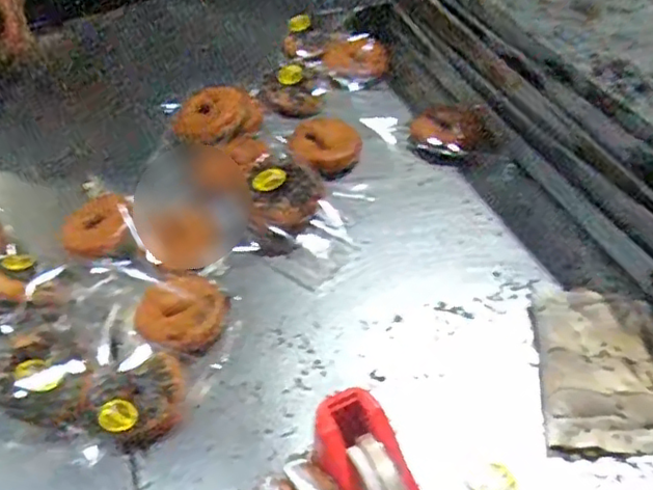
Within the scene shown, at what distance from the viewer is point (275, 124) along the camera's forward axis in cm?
97.0

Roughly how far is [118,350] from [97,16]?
57.4cm

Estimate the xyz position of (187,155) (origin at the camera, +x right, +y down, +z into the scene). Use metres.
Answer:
(-0.201, -0.130, 0.947)

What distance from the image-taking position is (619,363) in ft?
2.263

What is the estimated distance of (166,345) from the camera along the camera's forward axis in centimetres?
72.6

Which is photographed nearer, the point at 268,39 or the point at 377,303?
the point at 377,303

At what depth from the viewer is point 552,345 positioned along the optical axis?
0.708m

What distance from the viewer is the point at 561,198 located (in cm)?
81.9

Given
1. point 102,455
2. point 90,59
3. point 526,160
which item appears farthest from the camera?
point 90,59

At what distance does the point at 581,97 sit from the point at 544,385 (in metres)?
0.321

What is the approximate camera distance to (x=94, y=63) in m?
1.059

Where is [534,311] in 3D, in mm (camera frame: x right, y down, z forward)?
(235, 76, 742)

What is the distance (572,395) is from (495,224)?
250mm

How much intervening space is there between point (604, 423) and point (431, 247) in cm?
28.6

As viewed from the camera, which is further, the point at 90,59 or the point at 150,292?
the point at 90,59

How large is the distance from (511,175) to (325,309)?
0.329 metres

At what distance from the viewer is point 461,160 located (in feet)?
3.030

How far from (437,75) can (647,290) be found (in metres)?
0.472

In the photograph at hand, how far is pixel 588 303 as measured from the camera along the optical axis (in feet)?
2.415

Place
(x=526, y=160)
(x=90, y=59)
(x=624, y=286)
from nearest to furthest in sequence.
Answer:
1. (x=624, y=286)
2. (x=526, y=160)
3. (x=90, y=59)

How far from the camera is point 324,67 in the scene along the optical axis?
1068 millimetres

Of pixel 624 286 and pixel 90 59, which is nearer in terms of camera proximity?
pixel 624 286

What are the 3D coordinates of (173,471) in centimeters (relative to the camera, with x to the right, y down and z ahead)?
(-15.7, 23.3, 67.4)
